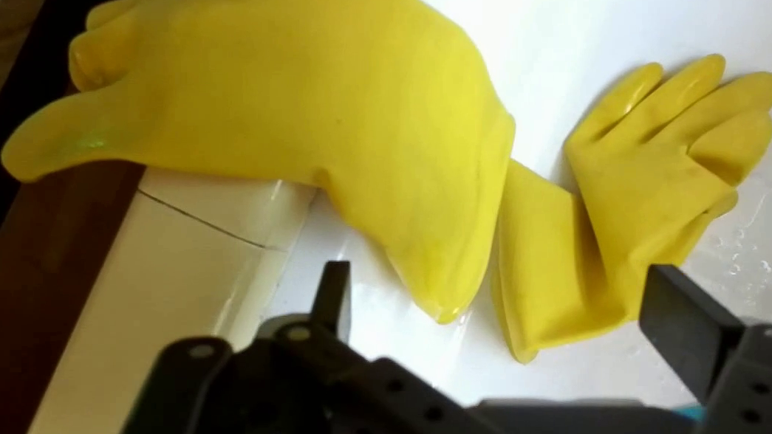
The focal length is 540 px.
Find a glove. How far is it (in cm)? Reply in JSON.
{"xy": [271, 71], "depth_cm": 18.2}
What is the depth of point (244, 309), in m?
0.194
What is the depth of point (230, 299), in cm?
18.9
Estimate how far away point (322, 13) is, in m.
0.184
